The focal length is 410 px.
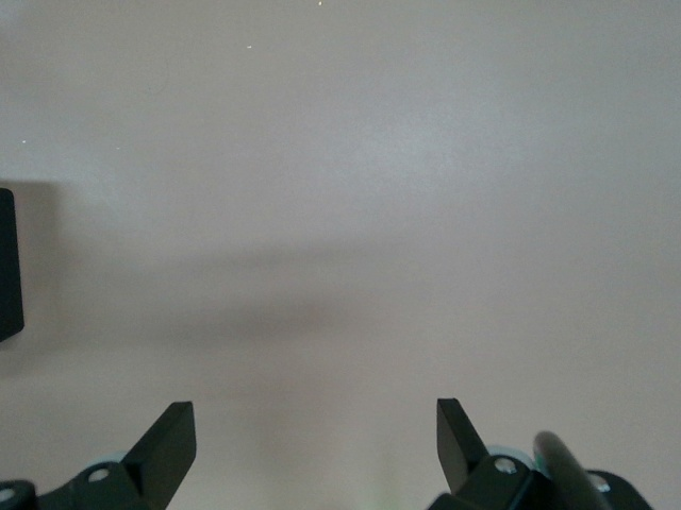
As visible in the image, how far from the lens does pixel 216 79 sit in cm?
58.2

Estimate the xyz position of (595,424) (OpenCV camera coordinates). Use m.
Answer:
(0.401, 0.267, 0.648)

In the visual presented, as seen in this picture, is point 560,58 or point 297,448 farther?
point 297,448

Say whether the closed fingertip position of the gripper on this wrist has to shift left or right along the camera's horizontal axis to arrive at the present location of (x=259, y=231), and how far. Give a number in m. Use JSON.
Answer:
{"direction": "left", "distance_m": 0.115}

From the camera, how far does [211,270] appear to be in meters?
0.627

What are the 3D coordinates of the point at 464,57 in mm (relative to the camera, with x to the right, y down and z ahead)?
(168, -277, 568)

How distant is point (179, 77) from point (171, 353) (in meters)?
0.417

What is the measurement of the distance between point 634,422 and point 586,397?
8.8 centimetres

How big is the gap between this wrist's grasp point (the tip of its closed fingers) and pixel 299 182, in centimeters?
47.2

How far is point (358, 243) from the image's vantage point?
2.014 feet

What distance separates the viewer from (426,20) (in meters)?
0.562

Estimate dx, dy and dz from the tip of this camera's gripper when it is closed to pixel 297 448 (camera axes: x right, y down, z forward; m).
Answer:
(-0.064, 0.255, 0.506)

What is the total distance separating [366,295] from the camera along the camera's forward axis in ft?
2.054

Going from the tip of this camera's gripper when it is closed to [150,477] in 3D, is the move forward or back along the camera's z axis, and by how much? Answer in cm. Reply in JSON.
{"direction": "back", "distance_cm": 4.6}

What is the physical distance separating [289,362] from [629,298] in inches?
20.72

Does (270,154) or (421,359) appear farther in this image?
(421,359)

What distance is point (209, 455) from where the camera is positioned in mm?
676

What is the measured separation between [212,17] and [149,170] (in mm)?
234

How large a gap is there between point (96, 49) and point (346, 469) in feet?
2.439

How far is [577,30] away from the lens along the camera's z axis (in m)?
0.558

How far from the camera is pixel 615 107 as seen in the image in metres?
0.572

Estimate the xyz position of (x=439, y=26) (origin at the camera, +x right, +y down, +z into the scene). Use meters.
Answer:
(0.133, -0.318, 0.562)

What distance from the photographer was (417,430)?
0.659m

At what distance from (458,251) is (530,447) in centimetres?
34.6

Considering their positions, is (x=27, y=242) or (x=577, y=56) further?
(x=27, y=242)
